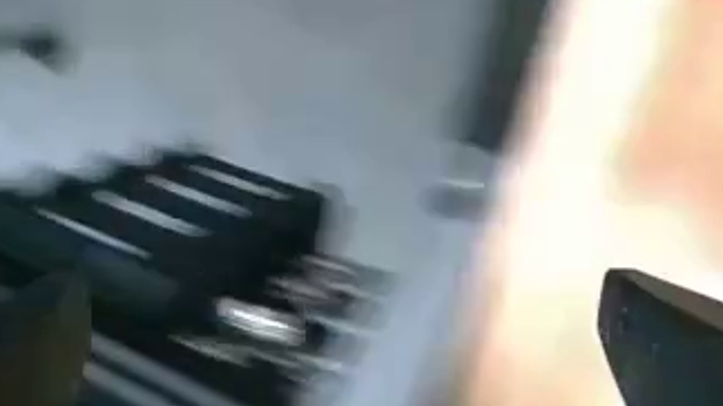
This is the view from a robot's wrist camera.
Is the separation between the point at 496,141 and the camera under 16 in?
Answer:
Yes
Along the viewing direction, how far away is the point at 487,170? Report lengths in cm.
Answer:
From the lens, the point at 487,170 is about 21.9 cm away.
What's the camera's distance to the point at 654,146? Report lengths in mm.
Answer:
Along the camera's viewing axis, the point at 654,146 is 202 mm out.
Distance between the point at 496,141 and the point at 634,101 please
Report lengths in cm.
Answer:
The vector from the point at 496,141 to the point at 634,101 has a length of 3.8 cm.
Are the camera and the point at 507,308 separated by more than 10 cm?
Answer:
Yes
